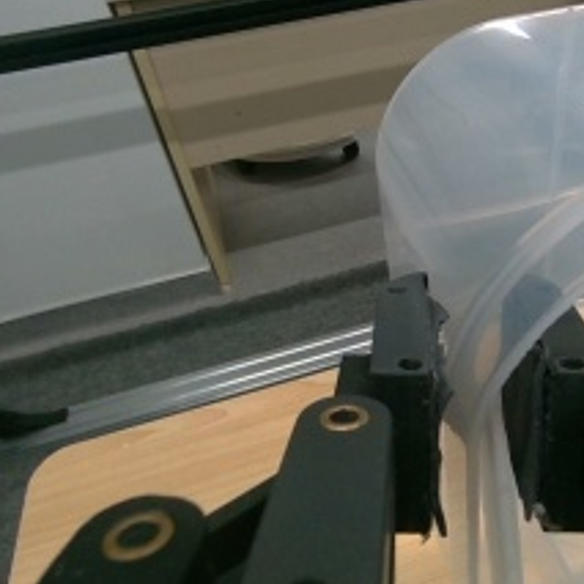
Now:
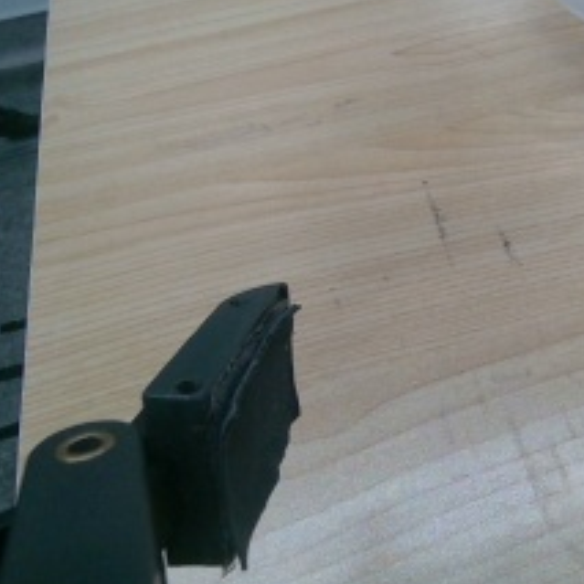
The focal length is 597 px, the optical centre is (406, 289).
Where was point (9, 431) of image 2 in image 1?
out of view
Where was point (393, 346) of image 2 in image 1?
out of view
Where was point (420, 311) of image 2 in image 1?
out of view
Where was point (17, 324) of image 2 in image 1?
out of view
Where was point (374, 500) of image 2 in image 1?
out of view
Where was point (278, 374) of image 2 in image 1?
on the gripper
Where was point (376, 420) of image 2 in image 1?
out of view
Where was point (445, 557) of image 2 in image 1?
out of view
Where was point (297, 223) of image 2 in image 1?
out of view
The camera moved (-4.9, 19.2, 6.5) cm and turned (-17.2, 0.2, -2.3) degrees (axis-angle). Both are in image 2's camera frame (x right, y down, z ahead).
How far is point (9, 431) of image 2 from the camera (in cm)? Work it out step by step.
Same point in image 1: out of view, so can't triangulate
Estimated depth ≈ 82.4 cm
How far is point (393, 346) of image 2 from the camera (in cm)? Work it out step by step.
Same point in image 1: out of view, so can't triangulate
Estimated depth ≈ 19.5 cm
